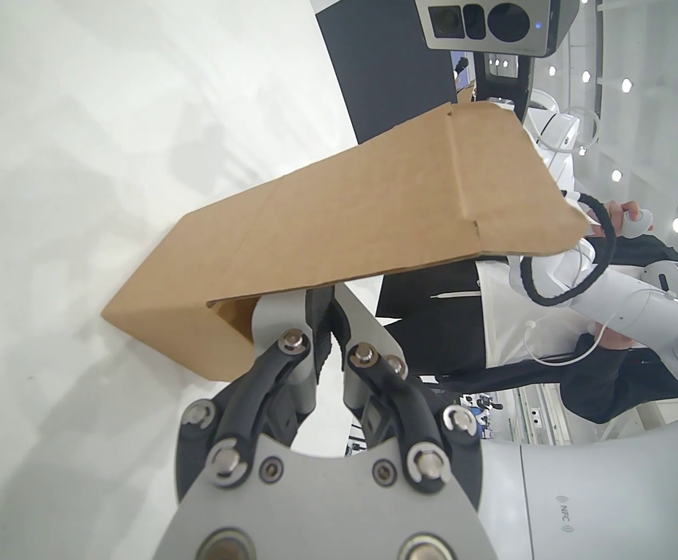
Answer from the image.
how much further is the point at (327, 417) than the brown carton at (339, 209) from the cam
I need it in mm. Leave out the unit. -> 206
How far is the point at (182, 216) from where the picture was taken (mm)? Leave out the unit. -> 168
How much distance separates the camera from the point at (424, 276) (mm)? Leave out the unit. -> 841
